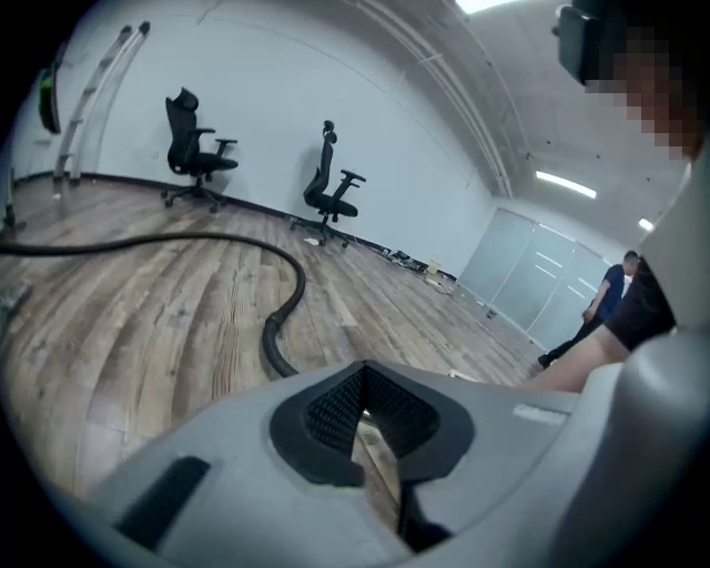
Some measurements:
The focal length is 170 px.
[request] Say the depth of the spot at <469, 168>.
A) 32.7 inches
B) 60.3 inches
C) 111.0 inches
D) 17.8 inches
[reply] C) 111.0 inches
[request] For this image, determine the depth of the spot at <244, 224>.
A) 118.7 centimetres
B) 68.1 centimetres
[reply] A) 118.7 centimetres
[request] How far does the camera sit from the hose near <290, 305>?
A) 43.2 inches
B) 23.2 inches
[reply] B) 23.2 inches
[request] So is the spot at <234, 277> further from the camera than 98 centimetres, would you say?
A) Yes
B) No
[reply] B) No
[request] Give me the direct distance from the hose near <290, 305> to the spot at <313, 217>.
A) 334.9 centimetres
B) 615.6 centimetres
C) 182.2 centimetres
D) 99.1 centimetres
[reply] C) 182.2 centimetres
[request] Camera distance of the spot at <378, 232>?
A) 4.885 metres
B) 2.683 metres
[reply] B) 2.683 metres
